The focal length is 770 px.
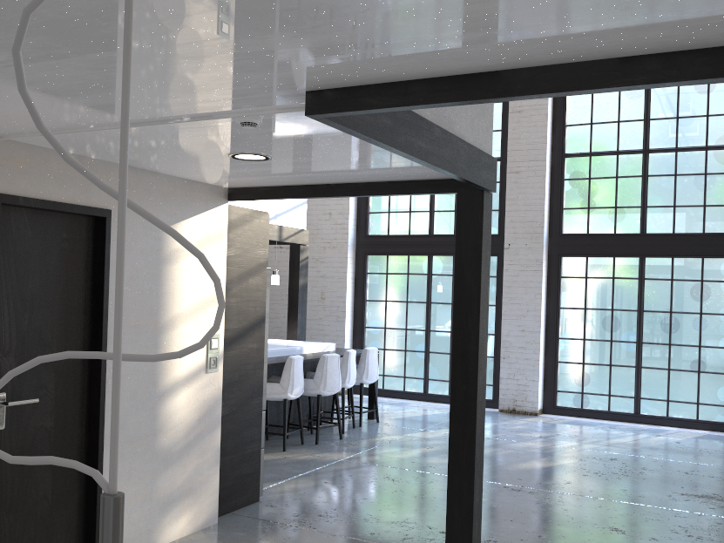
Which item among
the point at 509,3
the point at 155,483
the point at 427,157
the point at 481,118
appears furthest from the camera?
the point at 155,483

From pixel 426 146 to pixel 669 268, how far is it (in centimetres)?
770

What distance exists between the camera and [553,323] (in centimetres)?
1080

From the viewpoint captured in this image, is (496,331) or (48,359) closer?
(48,359)

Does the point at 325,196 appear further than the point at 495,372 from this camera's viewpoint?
No

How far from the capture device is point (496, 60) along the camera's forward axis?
2.25 m

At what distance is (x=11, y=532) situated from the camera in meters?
3.79

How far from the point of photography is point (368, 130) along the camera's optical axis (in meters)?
2.98

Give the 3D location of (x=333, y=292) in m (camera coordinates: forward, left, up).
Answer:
(12.10, 0.45, -0.33)

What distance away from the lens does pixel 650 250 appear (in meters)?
10.3

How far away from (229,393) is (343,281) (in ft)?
21.9

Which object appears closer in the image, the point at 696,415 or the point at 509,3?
the point at 509,3

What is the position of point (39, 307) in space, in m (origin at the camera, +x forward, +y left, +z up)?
(3.93, 1.66, -0.18)

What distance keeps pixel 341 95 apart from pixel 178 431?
2952 mm

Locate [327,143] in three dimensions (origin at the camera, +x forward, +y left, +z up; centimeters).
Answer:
(357, 16, 59)

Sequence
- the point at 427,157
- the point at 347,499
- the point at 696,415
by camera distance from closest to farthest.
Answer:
the point at 427,157
the point at 347,499
the point at 696,415

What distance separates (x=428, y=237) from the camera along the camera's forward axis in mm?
11689

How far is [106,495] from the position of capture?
0.38 metres

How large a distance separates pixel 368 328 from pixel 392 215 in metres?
1.80

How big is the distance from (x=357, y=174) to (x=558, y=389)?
284 inches

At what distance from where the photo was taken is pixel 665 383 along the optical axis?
33.4 feet

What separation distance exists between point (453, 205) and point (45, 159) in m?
8.27

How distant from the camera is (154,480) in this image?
4635mm
